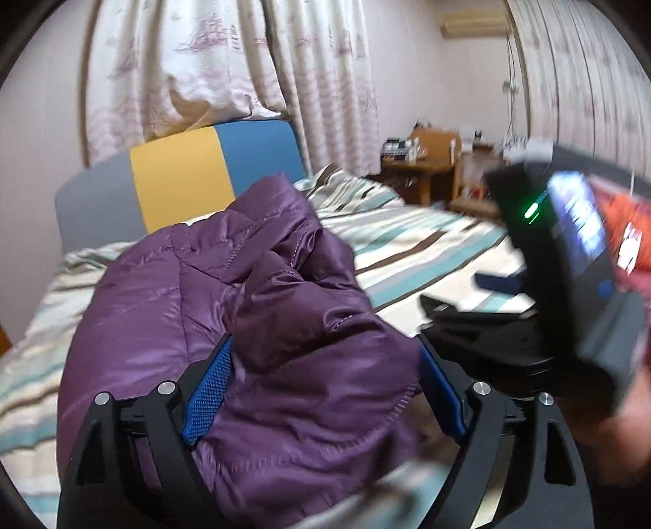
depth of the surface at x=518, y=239 Approximately 0.084 m
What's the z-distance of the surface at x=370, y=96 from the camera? Approximately 1.326 m
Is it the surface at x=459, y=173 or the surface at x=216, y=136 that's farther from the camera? The surface at x=459, y=173
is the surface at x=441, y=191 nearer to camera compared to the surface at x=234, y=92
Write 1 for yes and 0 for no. 0
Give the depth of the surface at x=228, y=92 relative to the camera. Approximately 0.844 m
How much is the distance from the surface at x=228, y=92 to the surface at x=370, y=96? Approximately 0.932 m
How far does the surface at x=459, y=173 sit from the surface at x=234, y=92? Approximately 1.540 m
